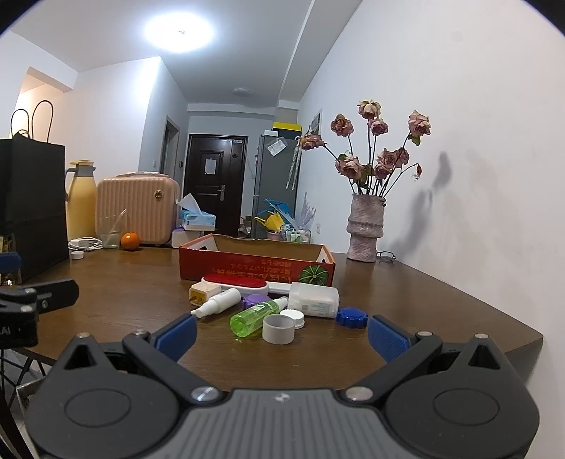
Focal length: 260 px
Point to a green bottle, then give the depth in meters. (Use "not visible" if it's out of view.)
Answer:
(256, 315), 0.4 metres
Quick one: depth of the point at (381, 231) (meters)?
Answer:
0.9
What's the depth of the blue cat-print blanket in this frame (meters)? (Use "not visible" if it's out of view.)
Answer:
not visible
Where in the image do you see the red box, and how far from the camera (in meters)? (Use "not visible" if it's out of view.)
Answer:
(247, 270), 0.5 metres
